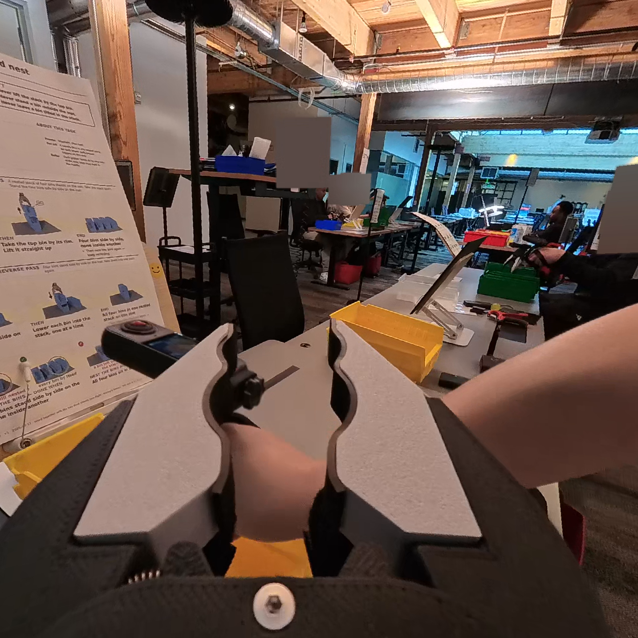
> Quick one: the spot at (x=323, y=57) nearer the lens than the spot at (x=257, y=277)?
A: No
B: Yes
A: No
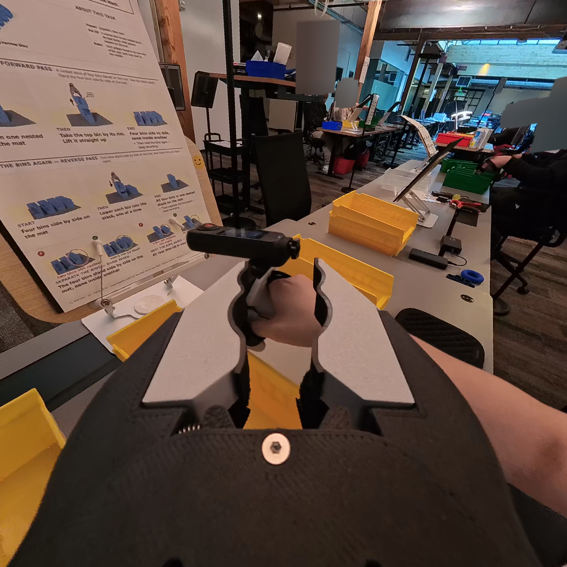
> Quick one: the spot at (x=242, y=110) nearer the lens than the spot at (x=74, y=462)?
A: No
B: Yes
A: No
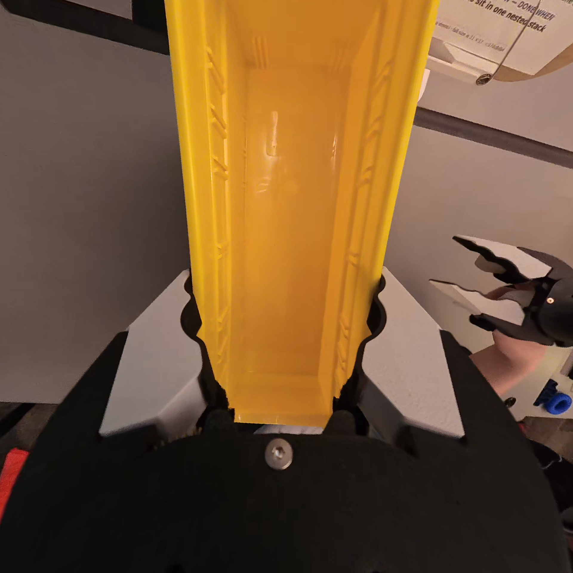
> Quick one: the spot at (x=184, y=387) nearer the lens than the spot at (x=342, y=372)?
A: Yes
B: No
A: Yes
